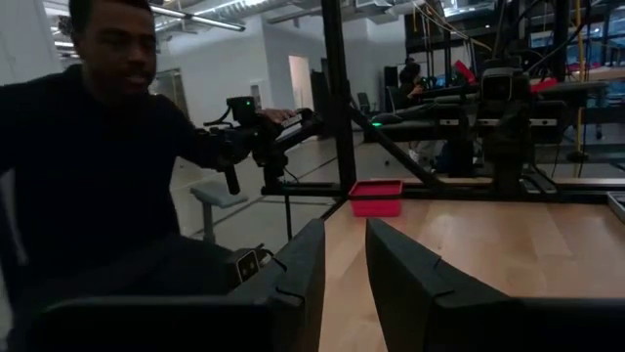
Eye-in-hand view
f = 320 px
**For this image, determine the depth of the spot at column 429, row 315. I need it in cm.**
6.1 centimeters.

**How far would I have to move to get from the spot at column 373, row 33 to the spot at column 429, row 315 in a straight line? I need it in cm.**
515.2 centimeters.

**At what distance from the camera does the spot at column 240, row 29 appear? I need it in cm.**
478.0 centimeters.

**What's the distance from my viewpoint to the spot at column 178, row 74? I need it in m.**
4.827 meters.

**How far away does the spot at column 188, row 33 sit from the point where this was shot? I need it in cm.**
473.0 centimeters.

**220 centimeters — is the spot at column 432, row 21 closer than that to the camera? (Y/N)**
N.

